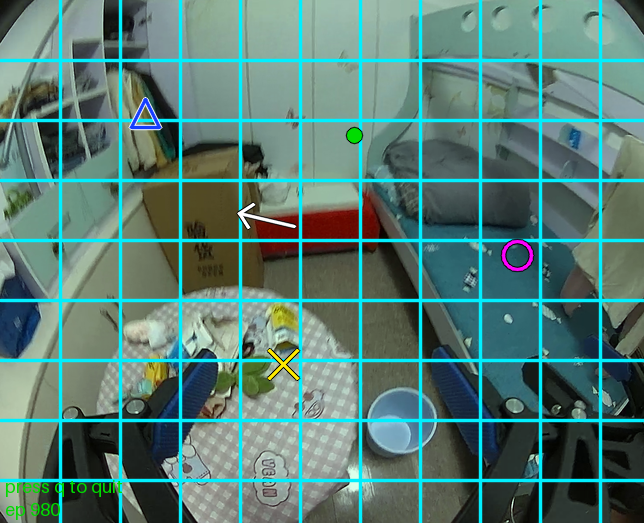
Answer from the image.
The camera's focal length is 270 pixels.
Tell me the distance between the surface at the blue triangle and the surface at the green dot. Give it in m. Best guess: 1.289 m.
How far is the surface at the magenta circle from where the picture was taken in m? Somewhere near 1.138 m.
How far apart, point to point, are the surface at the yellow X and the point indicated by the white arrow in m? About 0.850 m, straight-line.
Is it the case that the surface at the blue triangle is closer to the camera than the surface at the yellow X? No
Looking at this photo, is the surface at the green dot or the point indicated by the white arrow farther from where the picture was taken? the surface at the green dot
